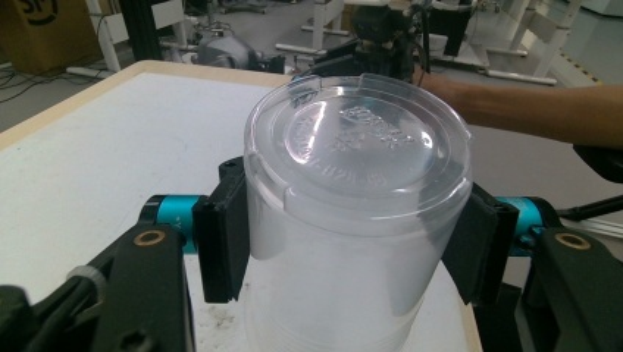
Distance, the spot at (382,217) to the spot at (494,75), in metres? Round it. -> Straight-line distance, the spot at (382,217) to the spot at (494,75): 3.03 metres.
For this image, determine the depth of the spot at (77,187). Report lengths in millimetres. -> The camera sees the spot at (77,187) at a depth of 332 millimetres.
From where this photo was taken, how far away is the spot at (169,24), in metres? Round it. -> The camera is separated from the spot at (169,24) by 2.39 metres.
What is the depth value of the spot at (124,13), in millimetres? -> In this image, the depth of the spot at (124,13) is roughly 1194 millimetres.
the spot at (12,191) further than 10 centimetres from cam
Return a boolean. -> True
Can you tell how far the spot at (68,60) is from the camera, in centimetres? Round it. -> The depth of the spot at (68,60) is 213 centimetres.
